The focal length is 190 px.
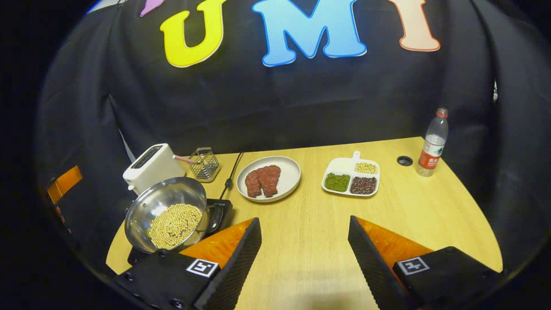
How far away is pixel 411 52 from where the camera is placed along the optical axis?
1.312ft

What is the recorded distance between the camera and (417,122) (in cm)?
54.4

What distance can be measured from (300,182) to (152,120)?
2.611ft

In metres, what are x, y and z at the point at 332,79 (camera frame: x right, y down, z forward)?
(0.187, -0.290, 0.541)

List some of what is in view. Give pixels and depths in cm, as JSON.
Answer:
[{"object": "toaster", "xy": [152, 165], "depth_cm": 53.2}]

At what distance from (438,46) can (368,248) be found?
779 mm

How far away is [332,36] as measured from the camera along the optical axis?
1.488ft

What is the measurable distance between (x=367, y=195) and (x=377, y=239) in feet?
1.138

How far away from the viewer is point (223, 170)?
69.0cm

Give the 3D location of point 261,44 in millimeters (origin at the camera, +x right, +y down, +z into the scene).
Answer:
(-63, -422, 515)

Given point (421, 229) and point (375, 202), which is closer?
point (421, 229)

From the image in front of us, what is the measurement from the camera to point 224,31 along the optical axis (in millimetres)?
498

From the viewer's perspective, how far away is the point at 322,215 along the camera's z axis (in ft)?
1.353

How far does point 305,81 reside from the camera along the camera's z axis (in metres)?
0.567

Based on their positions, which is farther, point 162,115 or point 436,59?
point 162,115

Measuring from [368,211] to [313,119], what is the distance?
1.361 feet

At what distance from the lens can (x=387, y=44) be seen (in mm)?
417

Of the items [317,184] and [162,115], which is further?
[162,115]
